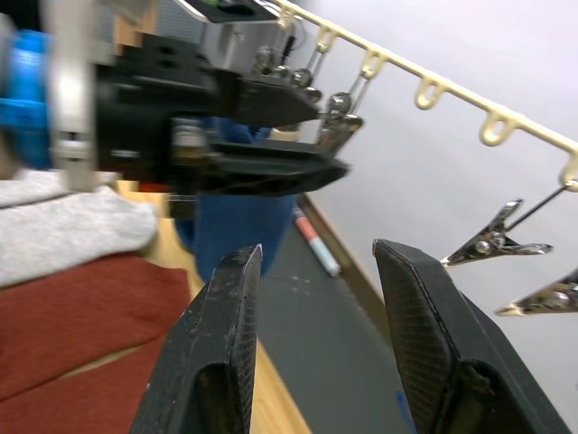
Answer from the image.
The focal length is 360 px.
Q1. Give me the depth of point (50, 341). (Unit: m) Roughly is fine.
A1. ~0.26 m.

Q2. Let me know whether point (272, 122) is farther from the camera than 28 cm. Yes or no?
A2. No.

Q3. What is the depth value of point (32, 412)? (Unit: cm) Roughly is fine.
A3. ~23 cm.

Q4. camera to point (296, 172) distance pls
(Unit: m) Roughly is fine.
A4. ~0.16 m.

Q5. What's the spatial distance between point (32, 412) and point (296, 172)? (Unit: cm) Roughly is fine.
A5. ~24 cm.

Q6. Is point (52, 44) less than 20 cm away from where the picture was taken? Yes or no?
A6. Yes.

